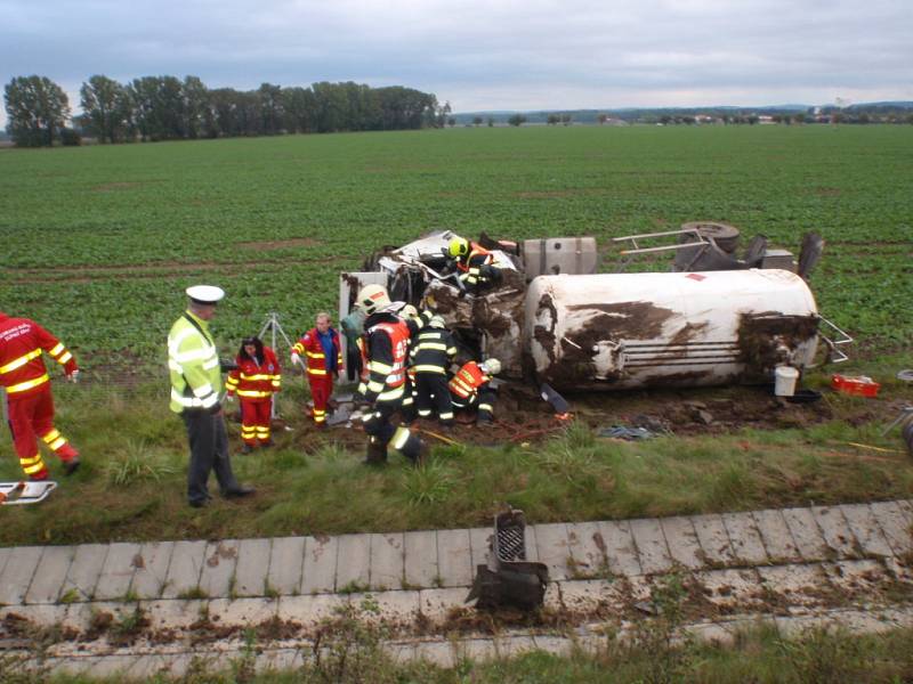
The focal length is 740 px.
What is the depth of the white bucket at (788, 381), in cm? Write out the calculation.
Edge pixels: (786, 365), (786, 398)
Actual span ≈ 36.5 cm
Span in the image = 398 - 365 = 33 px
Depth = focal length · actual span / span in the image = 740 · 36.5 / 33 = 818.5 cm
